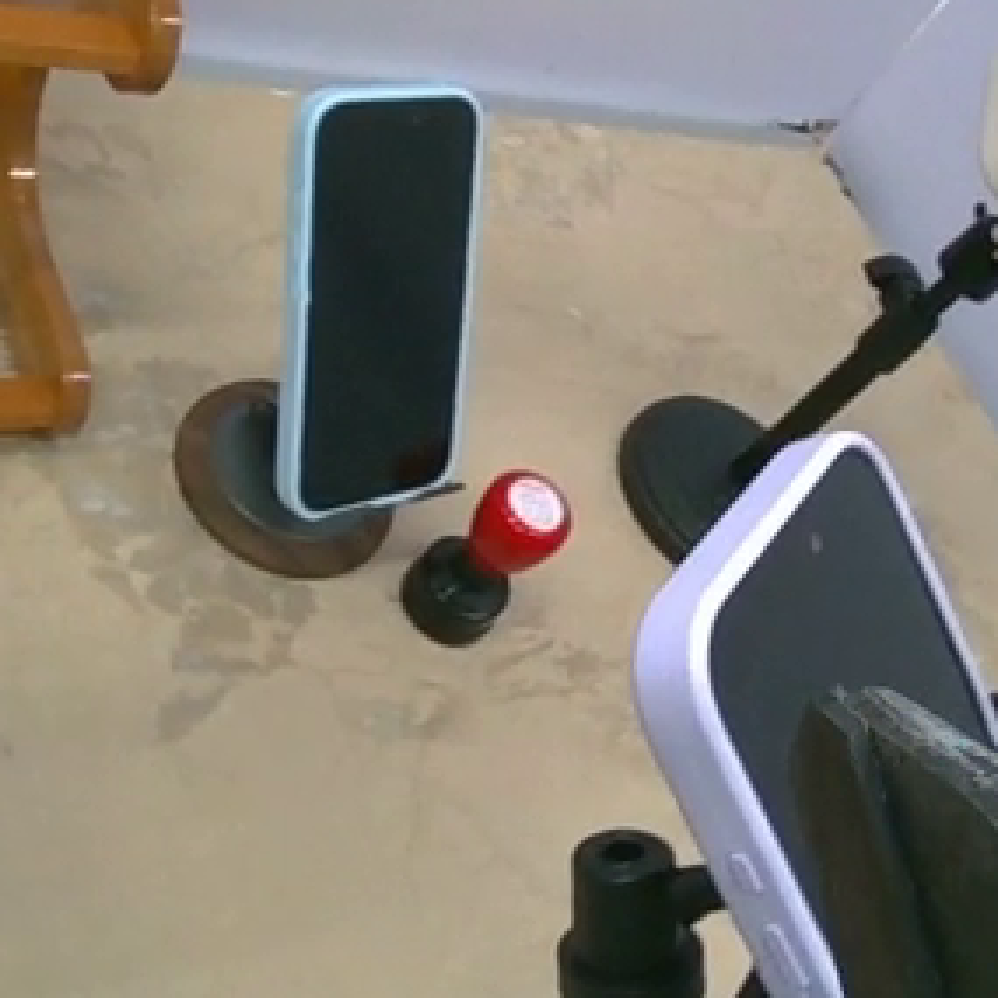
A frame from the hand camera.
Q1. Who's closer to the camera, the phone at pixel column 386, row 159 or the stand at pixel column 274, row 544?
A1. the phone

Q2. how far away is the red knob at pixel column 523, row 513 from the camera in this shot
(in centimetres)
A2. 55.6 cm

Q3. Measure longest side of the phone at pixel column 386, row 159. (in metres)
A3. 0.148 m

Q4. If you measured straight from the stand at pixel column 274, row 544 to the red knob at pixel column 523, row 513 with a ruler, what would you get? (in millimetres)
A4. 99 mm

